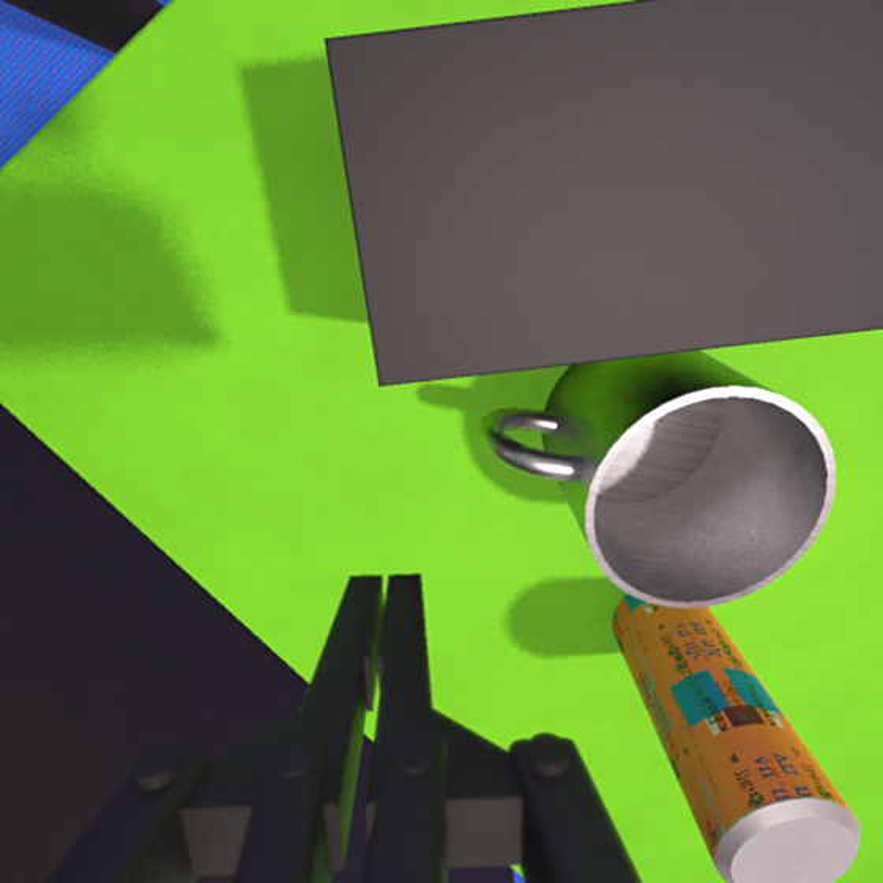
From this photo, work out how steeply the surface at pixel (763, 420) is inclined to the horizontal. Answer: 90 degrees.
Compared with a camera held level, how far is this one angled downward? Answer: 67 degrees.
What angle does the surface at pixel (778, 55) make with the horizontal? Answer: 0 degrees.
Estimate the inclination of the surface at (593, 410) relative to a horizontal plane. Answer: 90 degrees.
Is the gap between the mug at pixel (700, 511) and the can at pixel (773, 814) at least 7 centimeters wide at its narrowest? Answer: Nope.
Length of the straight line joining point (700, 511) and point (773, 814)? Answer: 12 centimeters.
